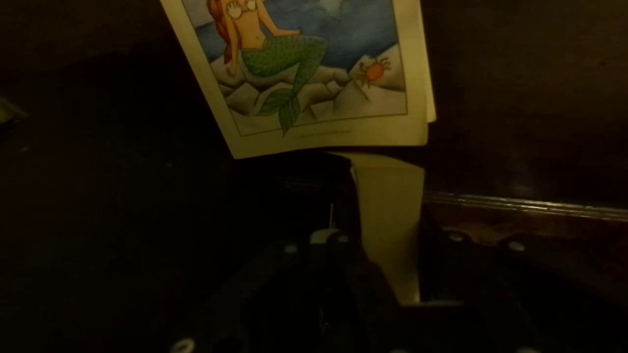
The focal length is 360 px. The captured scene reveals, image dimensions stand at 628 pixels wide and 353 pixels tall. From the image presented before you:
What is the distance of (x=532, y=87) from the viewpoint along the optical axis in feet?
0.656

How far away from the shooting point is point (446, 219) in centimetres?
25.0

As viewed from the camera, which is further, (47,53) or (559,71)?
(47,53)

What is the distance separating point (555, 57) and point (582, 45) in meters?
0.012

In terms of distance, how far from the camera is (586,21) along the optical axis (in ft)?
0.588

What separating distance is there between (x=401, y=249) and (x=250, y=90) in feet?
0.397

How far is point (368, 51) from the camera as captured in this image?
0.170 meters

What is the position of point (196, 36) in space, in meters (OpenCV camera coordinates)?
(-0.066, -0.078, 0.196)

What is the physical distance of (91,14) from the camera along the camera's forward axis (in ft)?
0.698

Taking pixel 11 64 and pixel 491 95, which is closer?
pixel 491 95

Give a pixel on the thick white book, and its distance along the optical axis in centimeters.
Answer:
[319,73], 18.5 centimeters

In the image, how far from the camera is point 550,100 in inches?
7.96

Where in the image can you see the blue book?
(387,205)

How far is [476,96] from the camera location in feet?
0.679

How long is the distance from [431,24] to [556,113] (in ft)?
0.293

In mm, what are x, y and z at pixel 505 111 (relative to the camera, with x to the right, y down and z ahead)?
(109, -39, 209)

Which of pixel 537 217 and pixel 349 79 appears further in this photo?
pixel 537 217

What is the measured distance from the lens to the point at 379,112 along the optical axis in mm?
180

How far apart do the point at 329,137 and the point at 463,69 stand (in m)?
0.083
